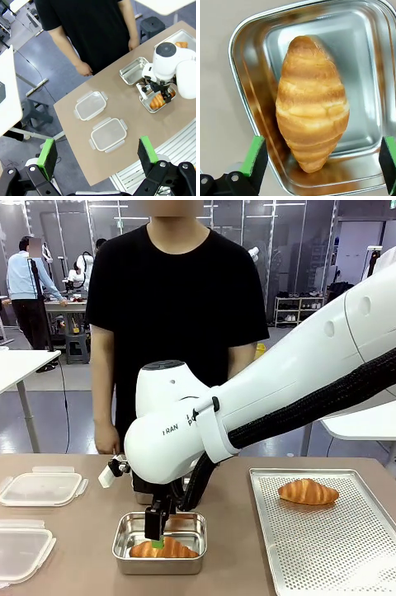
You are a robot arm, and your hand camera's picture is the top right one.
How far should the jaws open to grab the golden croissant at (311, 133)? A rough figure will do.
roughly 7cm
the depth at the golden croissant at (311, 133)? A rough figure will do.
Close to 17cm.
